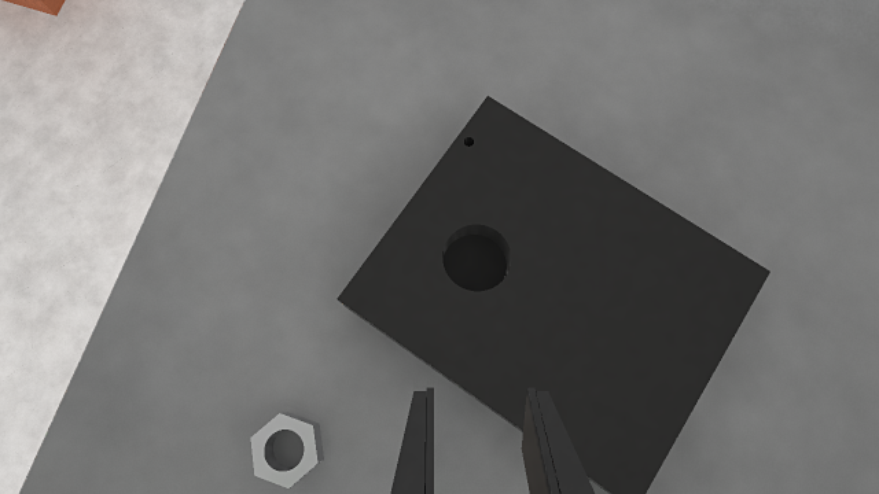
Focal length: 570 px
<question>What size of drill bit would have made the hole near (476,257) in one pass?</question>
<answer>4.3 centimeters</answer>
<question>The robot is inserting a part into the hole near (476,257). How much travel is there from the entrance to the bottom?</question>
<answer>2.5 centimeters</answer>
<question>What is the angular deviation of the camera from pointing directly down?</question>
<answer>14 deg</answer>
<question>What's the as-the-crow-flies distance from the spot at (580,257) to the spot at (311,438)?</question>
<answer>20.0 centimeters</answer>
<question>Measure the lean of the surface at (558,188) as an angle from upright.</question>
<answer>90 deg</answer>
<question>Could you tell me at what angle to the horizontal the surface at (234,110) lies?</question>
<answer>0 deg</answer>
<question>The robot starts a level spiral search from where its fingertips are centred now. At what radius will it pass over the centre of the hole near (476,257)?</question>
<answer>8.7 centimeters</answer>
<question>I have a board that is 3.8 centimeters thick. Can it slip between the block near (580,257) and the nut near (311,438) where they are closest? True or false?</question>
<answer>True</answer>
